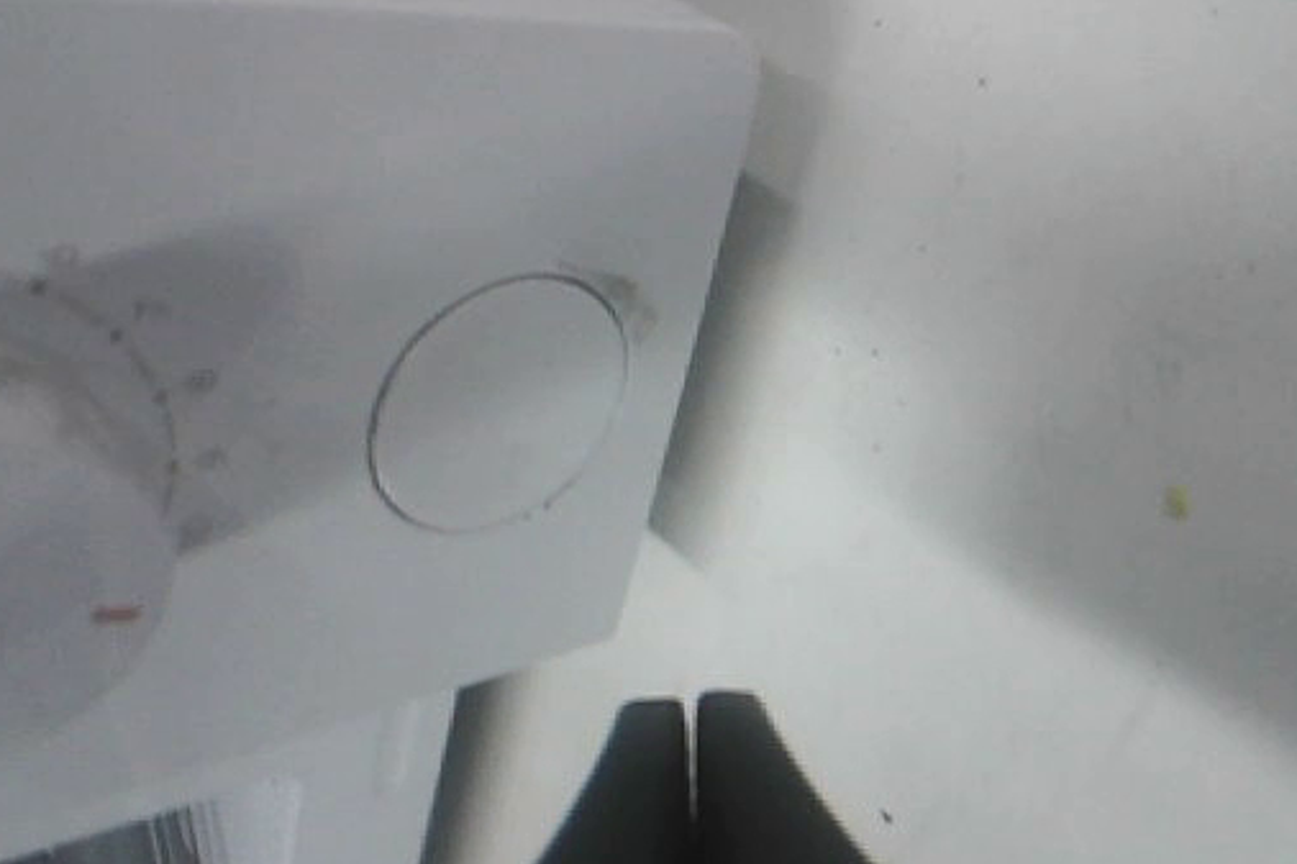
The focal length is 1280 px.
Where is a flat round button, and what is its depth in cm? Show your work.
Pixel: (503, 398)
Opposite edges: (406, 520), (589, 292)
Span in pixels = √((589 − 406)² + (520 − 292)²) = 292 px
True span ≈ 3.2 cm
Depth = focal length × true span / span in pixels = 1280 × 3.2 / 292 = 14.0 cm
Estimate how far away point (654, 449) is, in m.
0.161
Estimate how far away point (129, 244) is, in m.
0.108
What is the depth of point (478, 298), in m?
0.132
